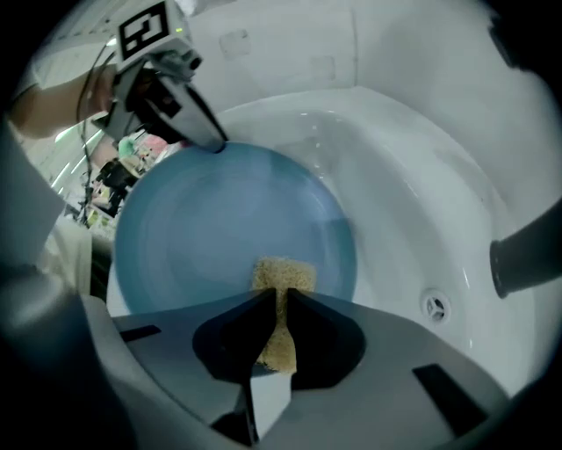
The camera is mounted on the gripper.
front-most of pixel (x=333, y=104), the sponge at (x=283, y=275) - The sponge at (x=283, y=275)
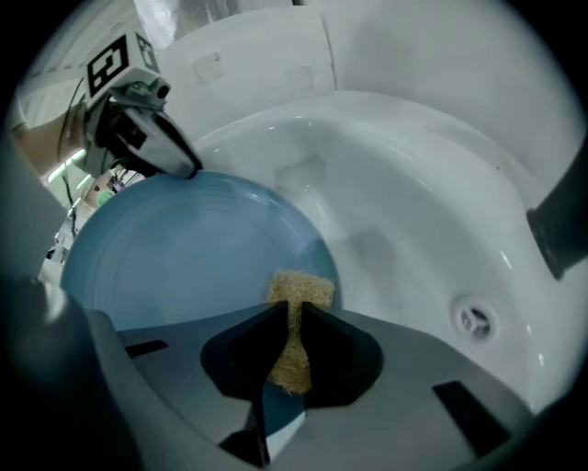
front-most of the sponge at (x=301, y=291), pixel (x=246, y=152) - The sponge at (x=301, y=291)
